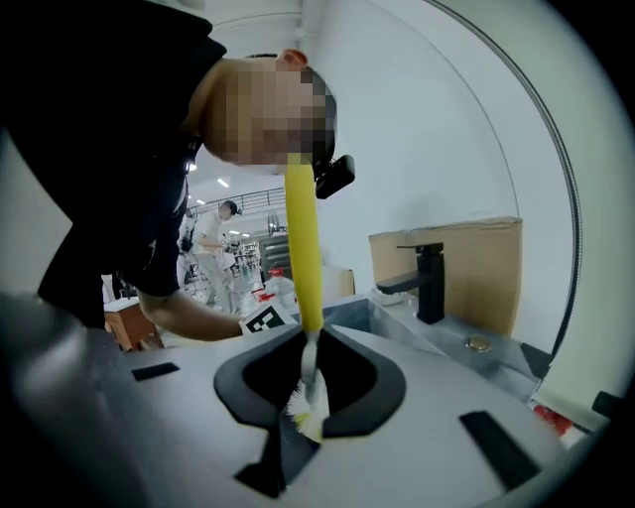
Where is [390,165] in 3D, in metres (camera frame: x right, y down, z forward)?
(0.276, -0.341, 0.498)

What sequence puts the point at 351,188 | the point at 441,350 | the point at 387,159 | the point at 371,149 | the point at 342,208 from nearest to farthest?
the point at 441,350 → the point at 387,159 → the point at 371,149 → the point at 351,188 → the point at 342,208

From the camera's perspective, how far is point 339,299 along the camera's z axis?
48.9 centimetres

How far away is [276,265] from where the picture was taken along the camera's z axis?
1.433m

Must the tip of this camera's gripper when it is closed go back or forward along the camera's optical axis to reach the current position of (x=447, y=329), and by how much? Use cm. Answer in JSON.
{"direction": "forward", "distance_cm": 11.0}

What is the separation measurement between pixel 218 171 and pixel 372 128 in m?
6.641

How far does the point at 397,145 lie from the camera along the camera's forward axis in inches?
16.91

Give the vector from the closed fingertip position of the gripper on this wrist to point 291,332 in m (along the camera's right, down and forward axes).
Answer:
(-0.011, -0.001, -0.016)

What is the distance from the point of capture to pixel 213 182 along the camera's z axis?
5.158 metres

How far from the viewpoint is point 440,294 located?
9.77 inches

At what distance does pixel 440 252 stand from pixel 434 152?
28.9 cm

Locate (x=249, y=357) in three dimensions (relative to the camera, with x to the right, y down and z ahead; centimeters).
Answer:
(-3.6, 5.5, 6.5)

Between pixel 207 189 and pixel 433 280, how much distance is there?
291.47 inches

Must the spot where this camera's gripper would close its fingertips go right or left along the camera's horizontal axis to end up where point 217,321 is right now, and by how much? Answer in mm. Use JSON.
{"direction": "left", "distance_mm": 201}

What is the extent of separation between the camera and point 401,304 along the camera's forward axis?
1.206 feet

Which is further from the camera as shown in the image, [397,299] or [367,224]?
[367,224]

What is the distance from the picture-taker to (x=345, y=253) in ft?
3.996

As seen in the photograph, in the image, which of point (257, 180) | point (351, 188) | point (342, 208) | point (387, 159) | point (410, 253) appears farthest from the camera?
point (257, 180)

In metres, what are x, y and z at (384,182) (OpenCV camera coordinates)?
(0.274, -0.298, 0.563)

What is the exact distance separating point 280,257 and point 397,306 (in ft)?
4.048

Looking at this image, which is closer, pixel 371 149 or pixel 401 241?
pixel 401 241

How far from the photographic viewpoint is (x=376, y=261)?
0.680 meters

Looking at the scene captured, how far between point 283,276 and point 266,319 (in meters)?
1.207

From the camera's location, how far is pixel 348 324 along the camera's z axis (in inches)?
17.96

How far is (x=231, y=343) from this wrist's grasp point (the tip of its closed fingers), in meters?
0.056

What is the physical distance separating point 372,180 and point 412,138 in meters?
0.293

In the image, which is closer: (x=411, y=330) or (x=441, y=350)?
(x=441, y=350)
